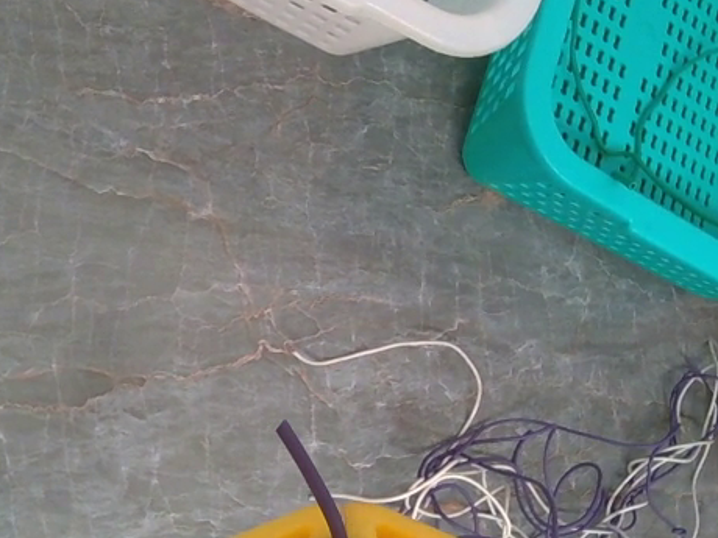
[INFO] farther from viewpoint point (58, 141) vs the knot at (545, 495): knot at (545, 495)
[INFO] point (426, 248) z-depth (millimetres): 321
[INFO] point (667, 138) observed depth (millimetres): 393
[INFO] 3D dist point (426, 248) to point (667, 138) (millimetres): 186
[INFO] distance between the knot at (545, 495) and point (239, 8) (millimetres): 298
